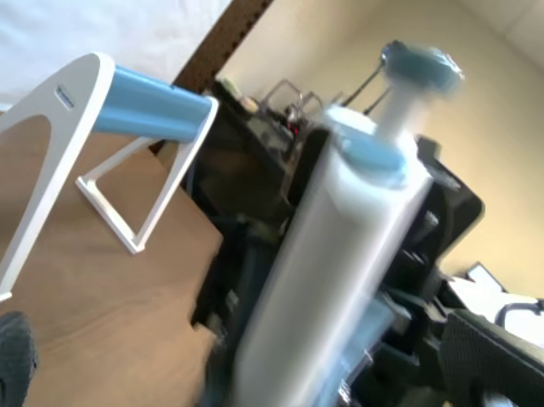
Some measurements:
**Question:** Is the fingertip distance to the pipette at <341, 245> shorter than 50 millimetres? Format: JSON
**Answer:** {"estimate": true}

**Question:** How far from the camera would you say the stand at <80, 141> is (mm)? Format: JSON
**Answer:** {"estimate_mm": 406}

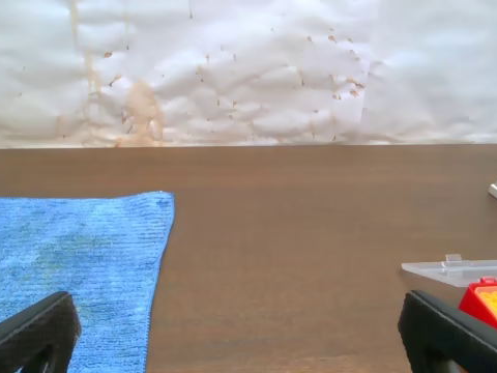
**Question:** Is the fingertip distance to the cloth at <31, 270> shorter than 600 millimetres? Format: JSON
**Answer:** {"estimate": true}

